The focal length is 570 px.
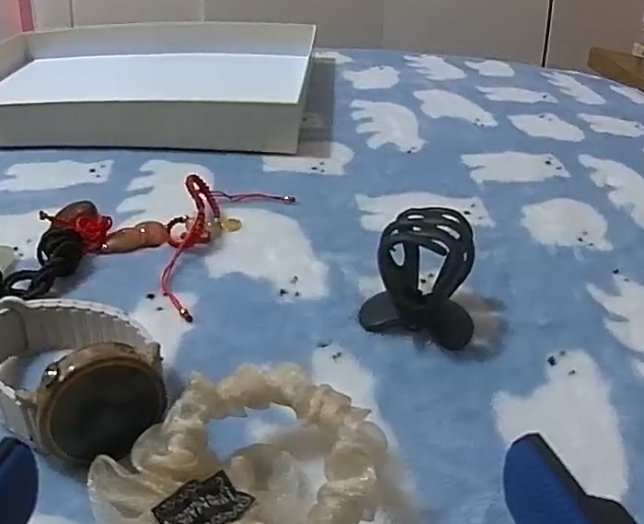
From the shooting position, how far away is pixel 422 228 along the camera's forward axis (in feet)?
0.700

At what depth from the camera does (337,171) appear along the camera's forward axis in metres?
0.345

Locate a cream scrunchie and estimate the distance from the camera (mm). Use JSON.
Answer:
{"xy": [258, 506], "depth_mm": 148}

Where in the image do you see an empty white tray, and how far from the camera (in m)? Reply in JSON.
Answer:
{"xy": [101, 129], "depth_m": 0.351}

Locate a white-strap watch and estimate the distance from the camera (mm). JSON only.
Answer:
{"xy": [64, 373], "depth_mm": 150}

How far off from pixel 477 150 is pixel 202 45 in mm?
319

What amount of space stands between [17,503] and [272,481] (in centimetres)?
8.6

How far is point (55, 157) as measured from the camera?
349 millimetres

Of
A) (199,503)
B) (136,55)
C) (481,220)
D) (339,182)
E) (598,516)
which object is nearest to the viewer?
(598,516)

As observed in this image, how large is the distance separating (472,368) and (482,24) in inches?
47.98

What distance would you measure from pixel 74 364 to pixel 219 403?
0.145ft

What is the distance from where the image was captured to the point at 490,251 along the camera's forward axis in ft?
0.915

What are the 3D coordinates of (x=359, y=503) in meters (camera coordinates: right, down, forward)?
(0.010, 0.058, 0.128)

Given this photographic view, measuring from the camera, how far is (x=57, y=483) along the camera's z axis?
157 mm

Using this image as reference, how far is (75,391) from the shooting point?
0.498 ft

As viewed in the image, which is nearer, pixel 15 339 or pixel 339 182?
pixel 15 339

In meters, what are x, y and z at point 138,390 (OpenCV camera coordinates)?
(-0.057, 0.040, 0.166)

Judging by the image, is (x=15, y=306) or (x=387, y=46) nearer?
(x=15, y=306)

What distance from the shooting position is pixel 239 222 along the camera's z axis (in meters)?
0.289

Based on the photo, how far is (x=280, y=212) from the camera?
0.299 metres
